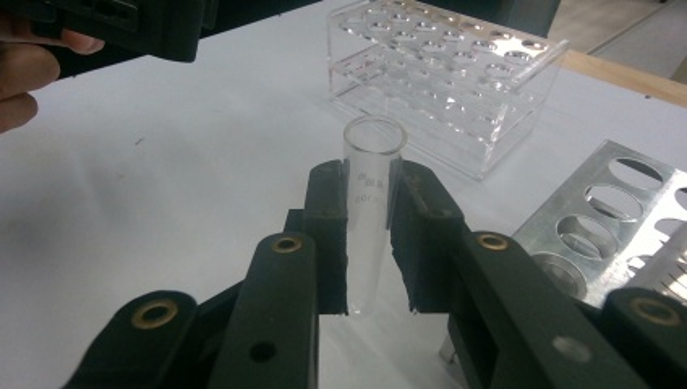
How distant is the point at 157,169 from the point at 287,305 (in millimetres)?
242

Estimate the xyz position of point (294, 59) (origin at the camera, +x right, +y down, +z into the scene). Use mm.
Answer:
(-53, -145, 378)

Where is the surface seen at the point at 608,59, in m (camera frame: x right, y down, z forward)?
(1.421, -0.724, 1.872)

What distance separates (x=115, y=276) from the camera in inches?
7.72

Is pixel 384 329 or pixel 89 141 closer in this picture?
pixel 384 329

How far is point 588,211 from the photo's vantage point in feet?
0.421

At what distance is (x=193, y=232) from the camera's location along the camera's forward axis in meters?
0.217

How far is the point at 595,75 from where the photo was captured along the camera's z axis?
1.270ft

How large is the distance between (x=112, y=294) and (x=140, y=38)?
0.144 metres

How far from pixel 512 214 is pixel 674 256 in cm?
10.9

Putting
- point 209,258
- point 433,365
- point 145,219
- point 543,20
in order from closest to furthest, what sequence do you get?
1. point 433,365
2. point 209,258
3. point 145,219
4. point 543,20

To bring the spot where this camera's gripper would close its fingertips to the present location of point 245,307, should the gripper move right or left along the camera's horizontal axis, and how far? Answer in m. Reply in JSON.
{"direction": "left", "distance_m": 0.024}

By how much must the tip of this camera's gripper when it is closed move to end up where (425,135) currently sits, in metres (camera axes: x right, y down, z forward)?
(0.053, -0.051, 0.155)

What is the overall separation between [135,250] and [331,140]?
155 mm

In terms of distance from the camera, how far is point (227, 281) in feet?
0.636

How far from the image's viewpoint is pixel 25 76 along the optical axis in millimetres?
158

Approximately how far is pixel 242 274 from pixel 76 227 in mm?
117

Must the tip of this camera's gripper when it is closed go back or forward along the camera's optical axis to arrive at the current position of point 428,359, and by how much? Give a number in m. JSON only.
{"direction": "forward", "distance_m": 0.051}

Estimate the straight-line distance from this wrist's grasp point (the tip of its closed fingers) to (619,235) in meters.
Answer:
0.087

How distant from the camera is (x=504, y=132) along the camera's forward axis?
0.745 feet

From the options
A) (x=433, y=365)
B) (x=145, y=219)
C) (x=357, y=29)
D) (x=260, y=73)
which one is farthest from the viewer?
(x=260, y=73)

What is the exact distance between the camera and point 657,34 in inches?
81.88

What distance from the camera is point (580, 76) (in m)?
0.344

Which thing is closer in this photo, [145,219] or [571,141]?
[145,219]

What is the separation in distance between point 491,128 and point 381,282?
11.7 centimetres

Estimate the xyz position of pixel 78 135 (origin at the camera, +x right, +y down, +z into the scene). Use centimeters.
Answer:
(-21.8, -4.9, 28.8)
